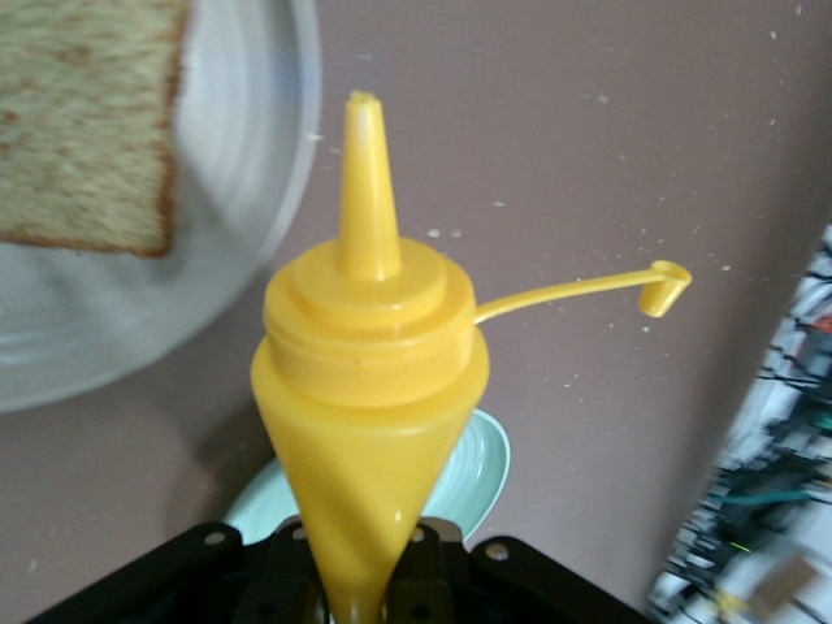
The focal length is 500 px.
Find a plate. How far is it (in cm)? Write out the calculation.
Location: (87, 317)
Edges: (9, 410), (316, 24)
Size in the image = √((316 − 9)² + (410 − 24)²) = 493 px
True size ≈ 16.9 cm
Depth = focal length × true size / size in the image = 500 × 16.9 / 493 = 17.1 cm
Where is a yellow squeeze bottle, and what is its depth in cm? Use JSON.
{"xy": [371, 364], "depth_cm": 9.7}
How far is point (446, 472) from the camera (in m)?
0.36
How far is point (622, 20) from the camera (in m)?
0.24
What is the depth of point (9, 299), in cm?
16.8
